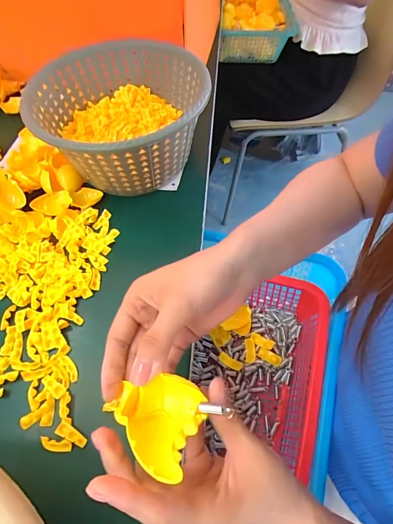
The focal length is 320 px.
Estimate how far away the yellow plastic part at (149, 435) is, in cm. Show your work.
Endpoints: (162, 373), (162, 483)
Real size ≈ 7.0 cm
Apparent size = 483 - 373 = 110 px
Depth = focal length × real size / apparent size = 320 × 7.0 / 110 = 20.4 cm
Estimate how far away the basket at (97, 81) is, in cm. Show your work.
Endpoints: (20, 105), (206, 105)
Real size ≈ 25.2 cm
Apparent size = 206 - 20 = 186 px
Depth = focal length × real size / apparent size = 320 × 25.2 / 186 = 43.4 cm
